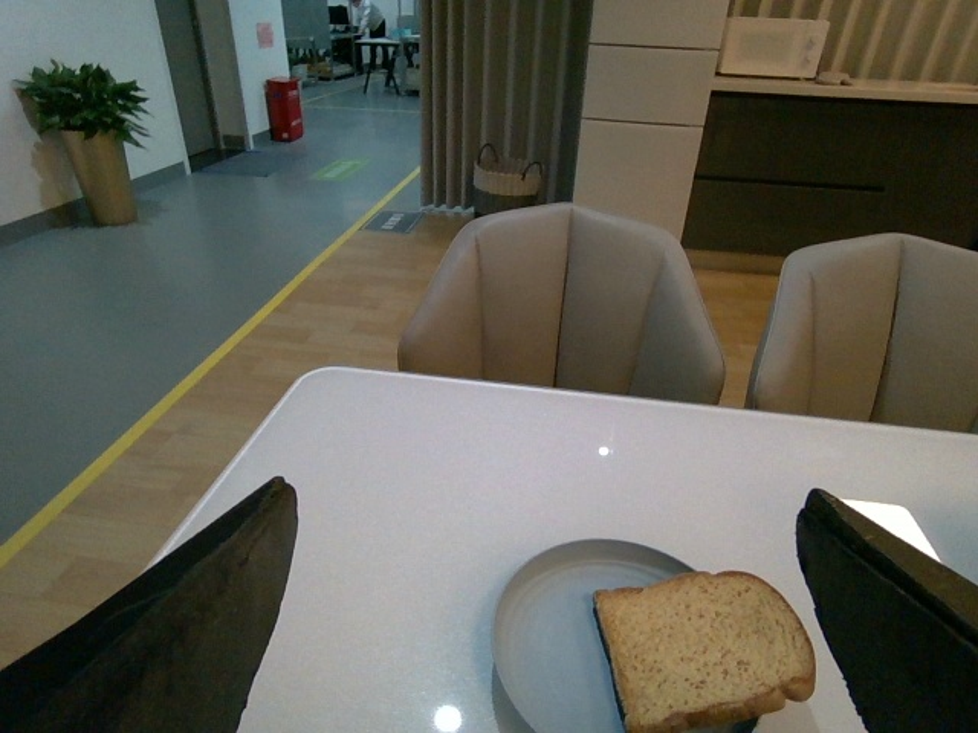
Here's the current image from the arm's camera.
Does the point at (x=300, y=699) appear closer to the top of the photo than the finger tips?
No
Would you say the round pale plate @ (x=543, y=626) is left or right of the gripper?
Right
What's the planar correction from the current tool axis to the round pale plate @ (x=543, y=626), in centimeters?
3.5 centimeters to the right, 34.6 centimeters down
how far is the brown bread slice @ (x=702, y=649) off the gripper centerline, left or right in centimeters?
14.5 centimeters to the right
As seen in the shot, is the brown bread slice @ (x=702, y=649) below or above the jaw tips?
Below
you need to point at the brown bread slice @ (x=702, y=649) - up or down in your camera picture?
Down
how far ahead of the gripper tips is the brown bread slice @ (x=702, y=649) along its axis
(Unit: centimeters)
20.0 centimeters
